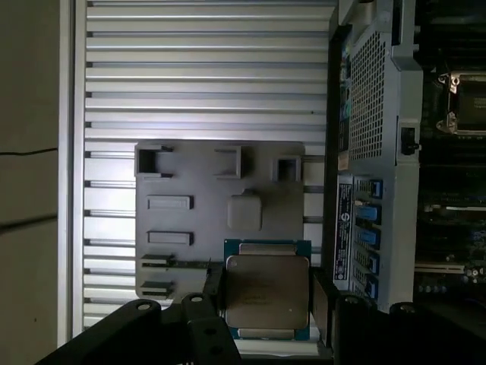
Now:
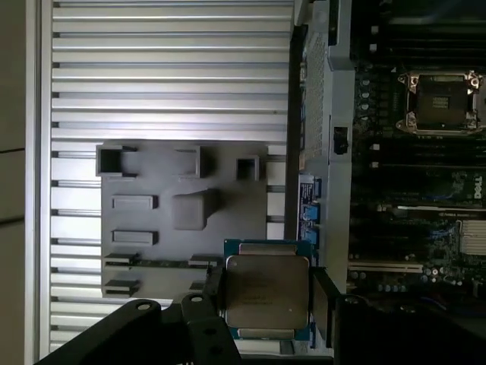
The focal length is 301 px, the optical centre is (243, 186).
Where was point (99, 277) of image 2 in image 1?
[133, 278]
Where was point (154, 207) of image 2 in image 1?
[191, 208]
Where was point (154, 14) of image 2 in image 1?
[190, 13]
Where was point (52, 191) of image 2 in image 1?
[84, 191]
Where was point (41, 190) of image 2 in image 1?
[74, 190]
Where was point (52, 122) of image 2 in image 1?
[85, 121]
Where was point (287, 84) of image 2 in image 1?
[326, 84]
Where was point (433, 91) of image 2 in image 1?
[474, 91]
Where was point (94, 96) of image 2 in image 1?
[128, 96]
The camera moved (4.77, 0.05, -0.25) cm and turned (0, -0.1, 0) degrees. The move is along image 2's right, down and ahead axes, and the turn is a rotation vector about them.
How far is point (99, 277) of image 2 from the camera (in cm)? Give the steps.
Match in image 1: (133, 278)
Lens distortion: small
With the camera's turn undone = (133, 278) rotated by (0, 0.1, 0) degrees = (134, 278)
Parallax in x = 134 - 99 = 35 px
Pixels from centre = 134 - 243 = -109 px
Depth = (focal length * move right - pixels from centre * move ahead) / parallax = (301 * 4.77 - (-109) * (-0.25)) / 35 = (1435.77 - 27.25) / 35 = 1408.52 / 35 = 40.2 cm
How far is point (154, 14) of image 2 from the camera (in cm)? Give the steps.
Match in image 1: (190, 13)
Lens distortion: small
With the camera's turn undone = (190, 13) rotated by (0, 0.1, 0) degrees = (191, 13)
Parallax in x = 191 - 154 = 37 px
Pixels from centre = 191 - 243 = -52 px
Depth = (focal length * move right - pixels from centre * move ahead) / parallax = (301 * 4.77 - (-52) * (-0.25)) / 37 = (1435.77 - 13) / 37 = 1422.77 / 37 = 38.5 cm
